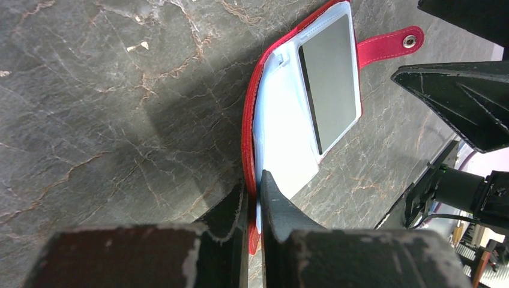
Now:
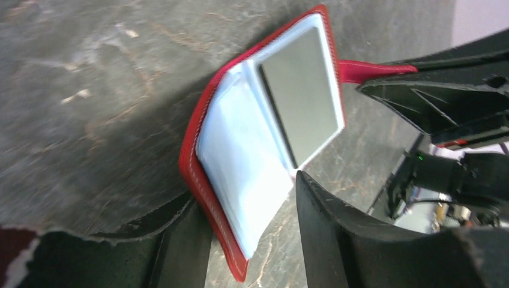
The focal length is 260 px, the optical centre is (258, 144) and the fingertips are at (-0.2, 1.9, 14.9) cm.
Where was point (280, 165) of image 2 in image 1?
[308, 148]
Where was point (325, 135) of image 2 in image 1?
[346, 122]
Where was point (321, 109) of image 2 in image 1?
[344, 94]
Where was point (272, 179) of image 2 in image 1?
[300, 158]
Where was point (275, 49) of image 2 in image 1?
[313, 33]
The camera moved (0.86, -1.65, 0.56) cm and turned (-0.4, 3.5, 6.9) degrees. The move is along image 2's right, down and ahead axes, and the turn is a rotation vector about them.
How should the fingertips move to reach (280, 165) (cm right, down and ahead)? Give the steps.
Same point in image 1: (308, 148)
Lens distortion: small
Without the rotation = (308, 148) rotated by (0.4, -3.5, -6.9) degrees = (292, 141)
Disparity in y = 141 - 165 = -24 px
Pixels from centre = 141 - 144 = -3 px
Depth = (focal length * move down - pixels from centre * move ahead) / disparity = (260 * (-1.65) - (-3) * 0.56) / (-24) = (-429 - (-1.68)) / (-24) = -427.32 / (-24) = 17.8 cm
Right of the camera = (x - centre x) * depth / focal length = (280 - 258) * 17.8 / 260 = 1.5 cm
Down from the camera = (y - centre y) * depth / focal length = (165 - 144) * 17.8 / 260 = 1.4 cm
Offset = (right, down, depth) - fingertips = (1.5, 1.4, 17.8) - (-0.2, 1.9, 14.9) = (1.7, -0.5, 2.9) cm
Is that point where the fingertips would close? no
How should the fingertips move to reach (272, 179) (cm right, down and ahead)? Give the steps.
Same point in image 1: (300, 158)
Lens distortion: small
Without the rotation = (300, 158) rotated by (0.4, -3.5, -6.9) degrees = (285, 152)
Disparity in y = 152 - 179 = -27 px
Pixels from centre = 152 - 144 = 8 px
Depth = (focal length * move down - pixels from centre * move ahead) / disparity = (260 * (-1.65) - 8 * 0.56) / (-27) = (-429 - 4.48) / (-27) = -433.48 / (-27) = 16.1 cm
Right of the camera = (x - centre x) * depth / focal length = (272 - 258) * 16.1 / 260 = 0.9 cm
Down from the camera = (y - centre y) * depth / focal length = (179 - 144) * 16.1 / 260 = 2.2 cm
Offset = (right, down, depth) - fingertips = (0.9, 2.2, 16.1) - (-0.2, 1.9, 14.9) = (1.1, 0.3, 1.2) cm
Is that point where the fingertips would close? maybe
